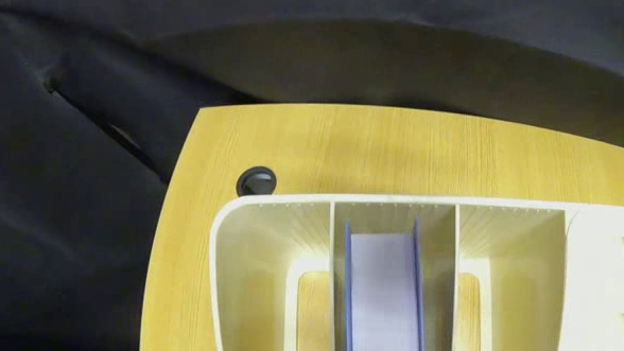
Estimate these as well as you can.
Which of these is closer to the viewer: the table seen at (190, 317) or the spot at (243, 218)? the spot at (243, 218)
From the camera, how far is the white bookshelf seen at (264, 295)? 0.296 m
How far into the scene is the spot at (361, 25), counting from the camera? 0.331 m
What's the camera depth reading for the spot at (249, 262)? 0.268 m
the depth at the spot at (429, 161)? 0.420 m
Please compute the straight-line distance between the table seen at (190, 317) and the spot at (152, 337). 0.071 m
